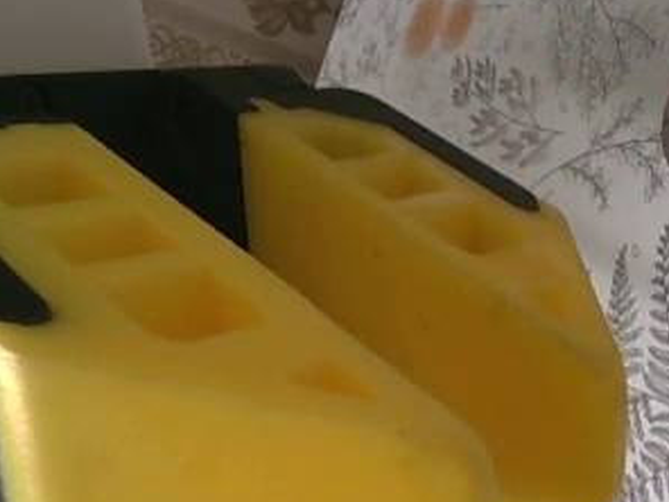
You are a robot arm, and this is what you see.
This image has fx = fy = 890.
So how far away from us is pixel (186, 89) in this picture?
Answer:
around 12.5 centimeters
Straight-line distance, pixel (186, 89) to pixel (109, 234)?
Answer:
around 4.7 centimeters
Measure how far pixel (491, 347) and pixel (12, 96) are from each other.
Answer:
around 6.9 centimeters
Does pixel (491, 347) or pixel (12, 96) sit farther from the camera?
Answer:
pixel (12, 96)
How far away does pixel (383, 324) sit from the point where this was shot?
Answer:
around 10.1 centimeters
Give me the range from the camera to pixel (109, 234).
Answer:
around 8.2 centimeters
